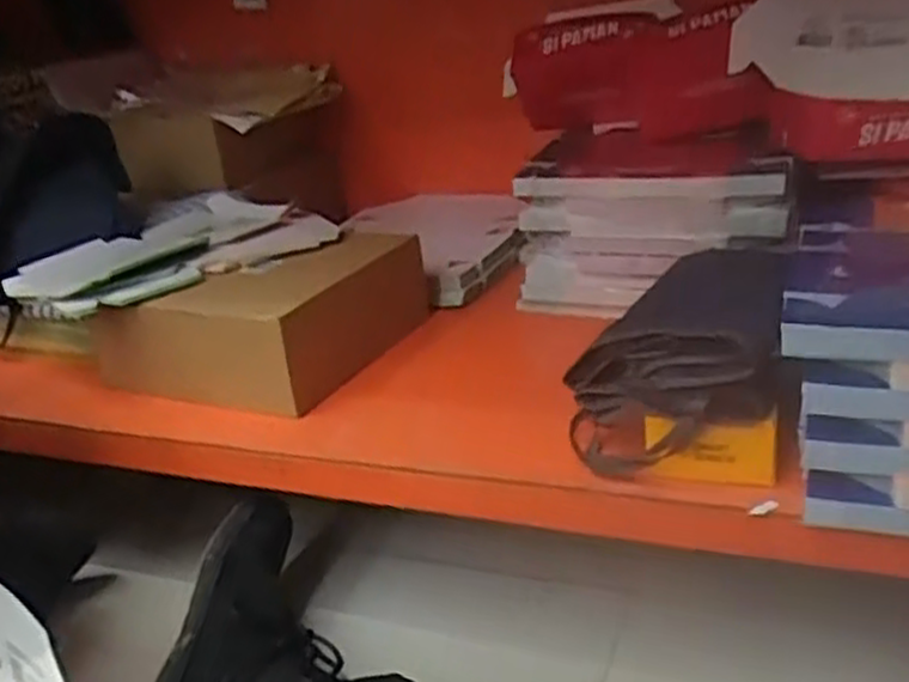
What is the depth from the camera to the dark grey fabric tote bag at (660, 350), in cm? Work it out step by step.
Opposite edges: (685, 255), (685, 452)
Actual size parallel to the image plane ~ 16.6 cm
Apparent size = 452 - 255 = 197 px
Focal length ~ 890 px
Distance from the camera = focal length * actual size / apparent size = 890 * 16.6 / 197 = 75.0 cm
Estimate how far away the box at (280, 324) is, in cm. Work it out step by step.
Opposite edges: (105, 382), (428, 282)
Actual size parallel to the image plane ~ 36.2 cm
Apparent size = sqrt((428 - 105)**2 + (382 - 282)**2) = 338 px
Distance from the camera = focal length * actual size / apparent size = 890 * 36.2 / 338 = 95.3 cm
